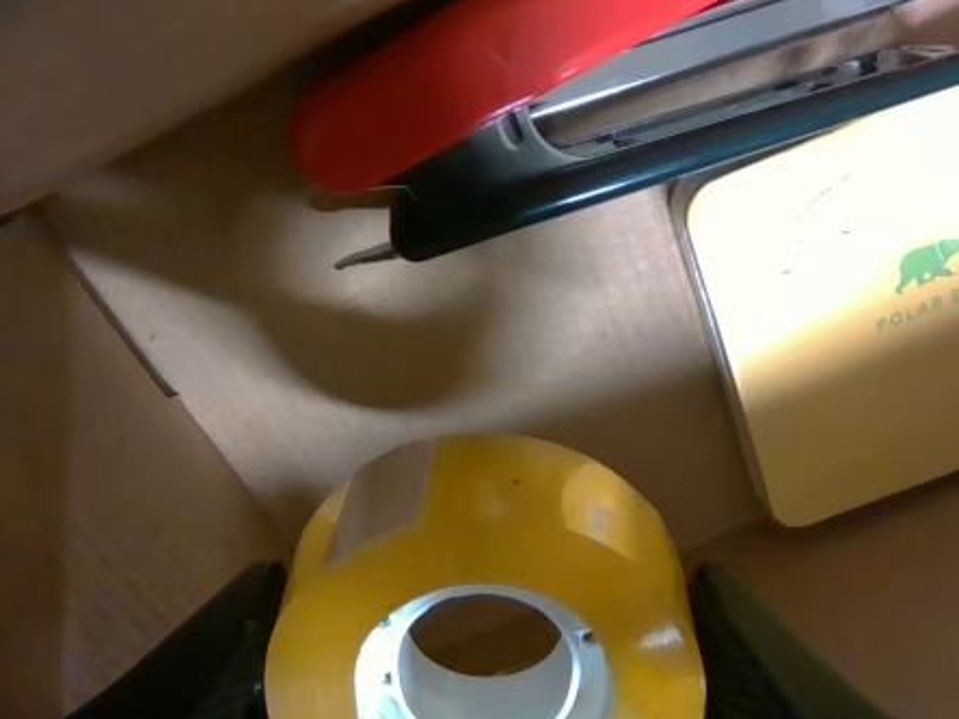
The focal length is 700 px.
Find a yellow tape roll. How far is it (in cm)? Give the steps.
Position in the image: (502, 517)
Edges: (288, 588), (683, 588)
Span in the image = 683 - 288 = 395 px
Real span ≈ 4.3 cm
Depth = focal length * real span / span in the image = 700 * 4.3 / 395 = 7.6 cm
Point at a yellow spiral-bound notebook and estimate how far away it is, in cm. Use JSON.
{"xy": [923, 255], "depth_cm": 12.2}
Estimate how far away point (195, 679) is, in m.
0.07
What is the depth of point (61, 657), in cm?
8.8
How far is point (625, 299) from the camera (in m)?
0.13
